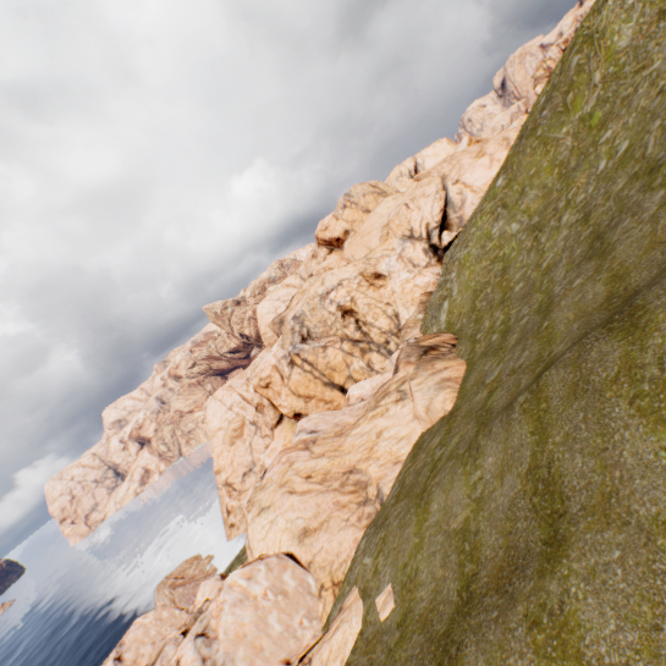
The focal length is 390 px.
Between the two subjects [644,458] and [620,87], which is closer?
[644,458]

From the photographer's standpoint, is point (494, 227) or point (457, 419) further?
point (494, 227)

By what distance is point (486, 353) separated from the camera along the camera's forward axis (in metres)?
22.5

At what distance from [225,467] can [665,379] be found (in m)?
73.0

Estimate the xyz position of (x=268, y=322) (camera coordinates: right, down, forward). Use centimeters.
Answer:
(-1205, -212, 7373)

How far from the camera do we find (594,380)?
867 cm

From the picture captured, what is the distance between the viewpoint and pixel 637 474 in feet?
22.2

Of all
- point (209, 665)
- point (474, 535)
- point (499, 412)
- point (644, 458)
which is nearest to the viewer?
point (644, 458)

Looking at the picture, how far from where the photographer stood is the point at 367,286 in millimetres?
47277

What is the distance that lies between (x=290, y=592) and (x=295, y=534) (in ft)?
10.8

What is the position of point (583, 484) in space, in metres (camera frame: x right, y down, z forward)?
(5.14, 3.10, 7.88)

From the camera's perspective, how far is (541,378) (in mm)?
11386

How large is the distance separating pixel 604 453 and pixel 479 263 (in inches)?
1056

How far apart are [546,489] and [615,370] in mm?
3112

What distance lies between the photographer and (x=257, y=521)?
24.0m

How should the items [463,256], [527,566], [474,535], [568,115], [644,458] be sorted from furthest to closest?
[463,256] → [568,115] → [474,535] → [527,566] → [644,458]

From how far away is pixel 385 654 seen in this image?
11653 millimetres

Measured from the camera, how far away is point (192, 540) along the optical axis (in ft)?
245

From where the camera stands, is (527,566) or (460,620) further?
(460,620)

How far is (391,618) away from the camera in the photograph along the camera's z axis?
1287cm

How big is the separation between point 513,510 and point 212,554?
66087 mm

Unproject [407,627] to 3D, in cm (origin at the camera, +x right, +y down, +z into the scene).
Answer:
(222, 871, 1157)

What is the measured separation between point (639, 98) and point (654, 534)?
26234mm
